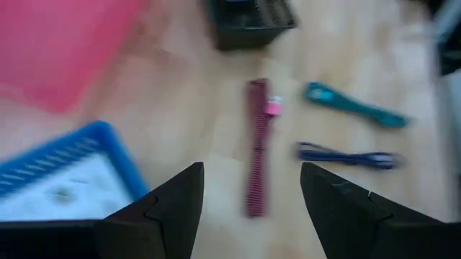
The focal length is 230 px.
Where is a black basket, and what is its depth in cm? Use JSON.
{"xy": [248, 21], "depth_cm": 33.7}
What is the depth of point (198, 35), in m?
0.311
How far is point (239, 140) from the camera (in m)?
0.274
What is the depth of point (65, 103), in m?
0.238
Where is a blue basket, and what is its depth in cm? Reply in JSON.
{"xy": [94, 139], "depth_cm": 19.3}
